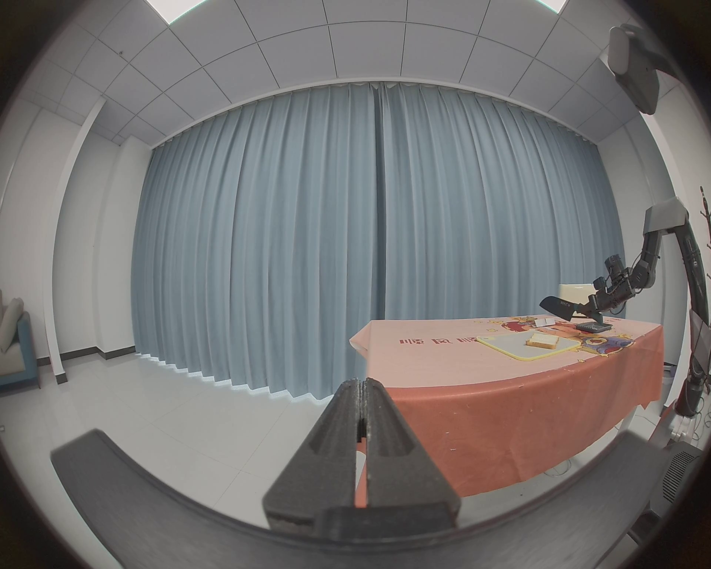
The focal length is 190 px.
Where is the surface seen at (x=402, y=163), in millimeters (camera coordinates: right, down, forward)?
(367, -915, 1302)

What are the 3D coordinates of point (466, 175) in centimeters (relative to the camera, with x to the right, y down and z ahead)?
(87.3, -84.2, 124.9)

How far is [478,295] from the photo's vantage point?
1.237 meters

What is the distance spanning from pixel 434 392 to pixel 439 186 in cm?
141.5

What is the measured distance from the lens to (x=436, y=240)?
127.7 centimetres

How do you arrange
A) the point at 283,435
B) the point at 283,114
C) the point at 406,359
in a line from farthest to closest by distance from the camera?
the point at 283,114, the point at 283,435, the point at 406,359

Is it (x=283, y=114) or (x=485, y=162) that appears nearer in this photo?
(x=485, y=162)

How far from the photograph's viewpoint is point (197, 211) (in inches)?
55.65

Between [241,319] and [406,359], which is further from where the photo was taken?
[241,319]

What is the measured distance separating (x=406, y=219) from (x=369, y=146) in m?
0.660

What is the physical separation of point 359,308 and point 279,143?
1.529 meters

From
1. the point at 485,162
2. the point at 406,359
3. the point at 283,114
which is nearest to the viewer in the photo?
the point at 406,359

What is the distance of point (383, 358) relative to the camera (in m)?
0.385

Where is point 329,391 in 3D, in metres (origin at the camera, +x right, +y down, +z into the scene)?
(-0.188, 0.824, 1.351)

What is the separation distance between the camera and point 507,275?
4.043 ft

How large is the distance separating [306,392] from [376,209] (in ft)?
4.880

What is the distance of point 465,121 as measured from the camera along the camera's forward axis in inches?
49.23

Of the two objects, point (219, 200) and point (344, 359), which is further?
point (219, 200)

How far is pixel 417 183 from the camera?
1.261 metres

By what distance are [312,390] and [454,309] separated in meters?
1.215

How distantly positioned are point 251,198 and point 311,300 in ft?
3.168

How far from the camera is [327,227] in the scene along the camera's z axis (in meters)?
1.341

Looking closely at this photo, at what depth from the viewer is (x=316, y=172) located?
1.338 m
